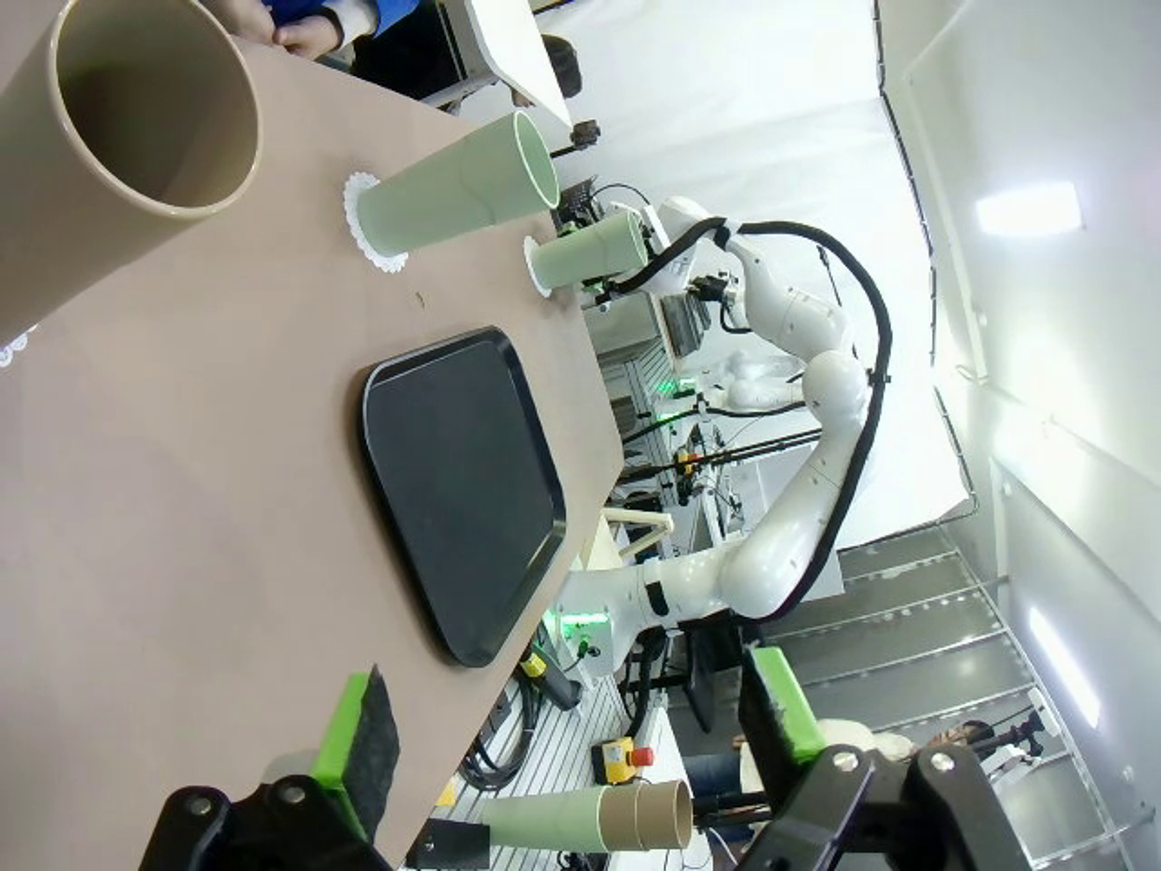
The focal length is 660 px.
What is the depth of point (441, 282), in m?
0.647
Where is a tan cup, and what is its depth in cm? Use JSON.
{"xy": [131, 127], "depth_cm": 18.2}
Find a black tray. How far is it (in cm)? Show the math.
Pixel: (465, 481)
Opposite edges: (421, 351), (514, 622)
Apparent span = √((514 - 421)² + (622 - 351)²) = 287 px
True span ≈ 26.3 cm
Depth = focal length · true span / apparent span = 660 · 26.3 / 287 = 60.5 cm
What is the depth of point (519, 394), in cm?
76.1
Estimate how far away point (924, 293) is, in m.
3.038
